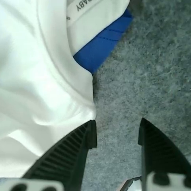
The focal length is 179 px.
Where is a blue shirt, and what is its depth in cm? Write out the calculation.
Position in the image: (104, 43)
Edges: (82, 66), (131, 16)
Apparent span = √((131 - 82)² + (66 - 16)²) = 70 px
Actual span ≈ 5.0 cm
Distance from the camera = focal length × actual span / apparent span = 179 × 5.0 / 70 = 12.8 cm
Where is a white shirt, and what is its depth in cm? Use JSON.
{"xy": [24, 79], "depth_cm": 12.4}
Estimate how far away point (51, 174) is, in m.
0.083
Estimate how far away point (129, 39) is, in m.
0.145
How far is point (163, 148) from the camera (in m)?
0.099
